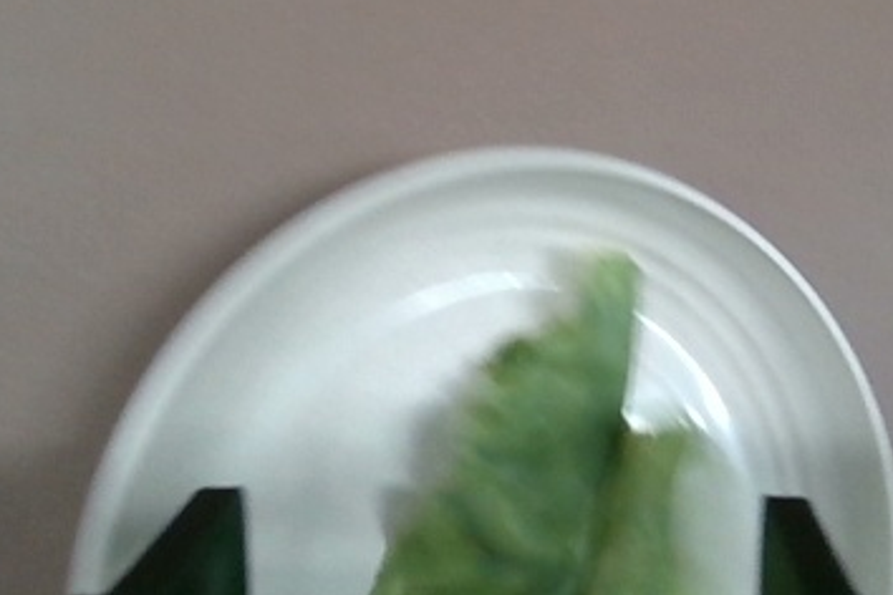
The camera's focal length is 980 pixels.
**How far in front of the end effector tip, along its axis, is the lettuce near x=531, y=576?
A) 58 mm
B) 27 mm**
A

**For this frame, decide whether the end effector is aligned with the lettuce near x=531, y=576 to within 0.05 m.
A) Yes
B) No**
A

